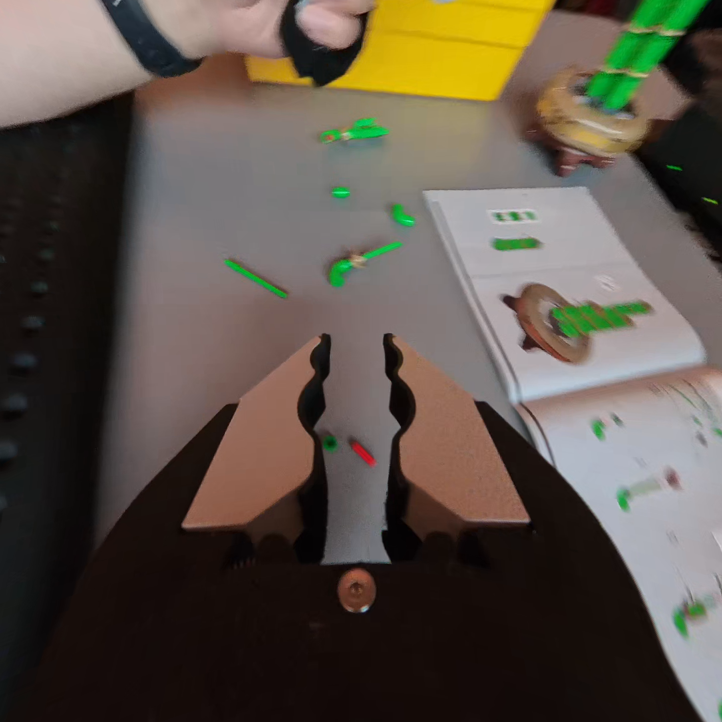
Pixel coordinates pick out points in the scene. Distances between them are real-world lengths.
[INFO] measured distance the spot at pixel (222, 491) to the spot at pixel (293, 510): 16 mm
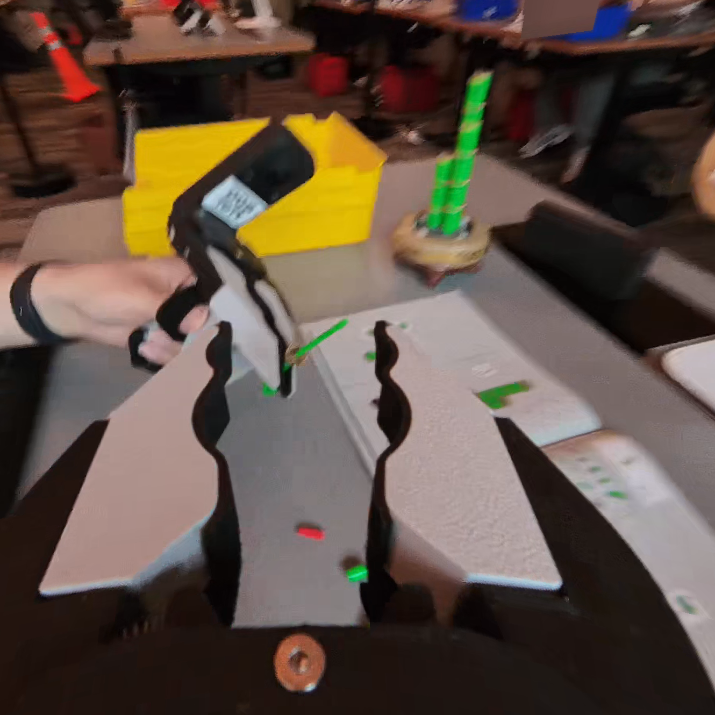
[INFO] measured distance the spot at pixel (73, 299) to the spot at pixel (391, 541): 297 mm
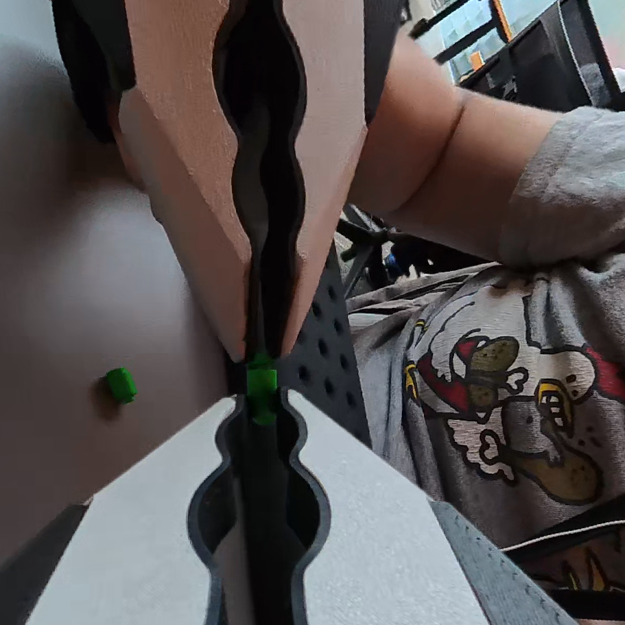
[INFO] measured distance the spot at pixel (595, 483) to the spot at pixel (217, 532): 261 mm
